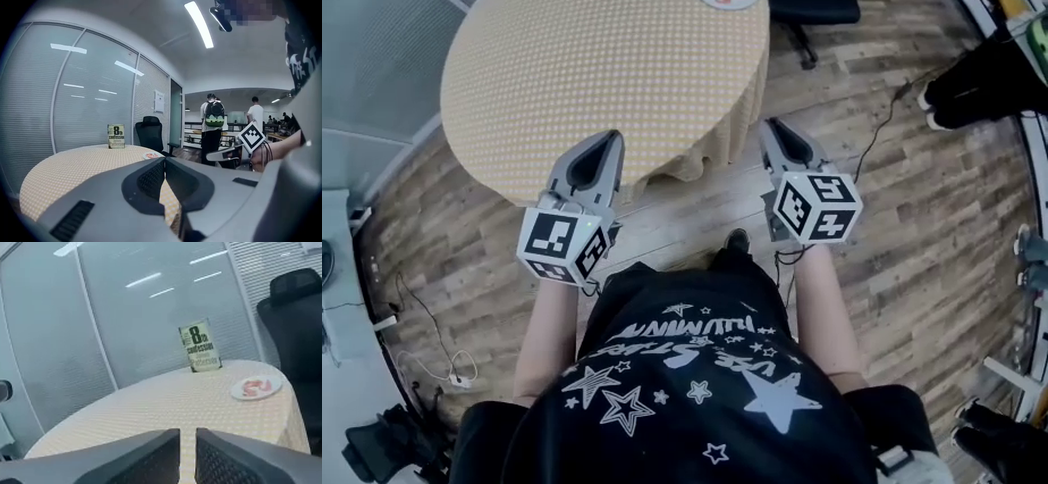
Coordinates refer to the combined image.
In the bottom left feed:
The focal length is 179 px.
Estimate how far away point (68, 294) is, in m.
1.269
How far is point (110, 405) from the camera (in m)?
0.820
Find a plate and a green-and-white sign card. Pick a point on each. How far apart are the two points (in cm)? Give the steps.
Plate: at (257, 389), depth ~ 49.3 cm
Green-and-white sign card: at (198, 346), depth ~ 88.2 cm
Difference in the image plane ~ 18.8 cm
Depth difference = 88.2 - 49.3 = 38.9 cm
Straight-line distance = sqrt(difference in the image plane**2 + depth difference**2) = sqrt(18.8**2 + 38.9**2) = 43.2 cm
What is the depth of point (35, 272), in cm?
128.2
